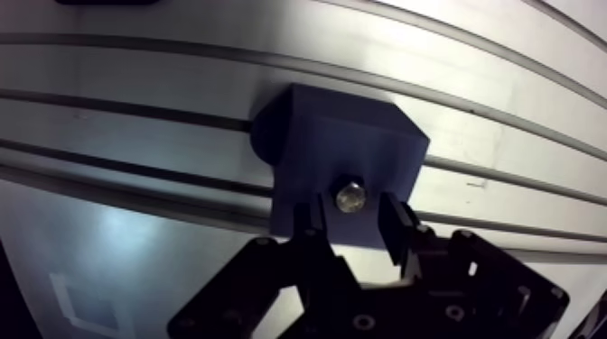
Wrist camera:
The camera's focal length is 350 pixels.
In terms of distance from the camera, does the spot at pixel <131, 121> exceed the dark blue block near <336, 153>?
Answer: yep
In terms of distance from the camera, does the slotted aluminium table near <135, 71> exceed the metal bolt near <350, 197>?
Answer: yep
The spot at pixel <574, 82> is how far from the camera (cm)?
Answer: 22.5cm
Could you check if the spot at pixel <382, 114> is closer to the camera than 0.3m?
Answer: yep
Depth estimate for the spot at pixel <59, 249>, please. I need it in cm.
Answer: 28.1cm
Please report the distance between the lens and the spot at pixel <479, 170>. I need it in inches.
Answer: 10.3in
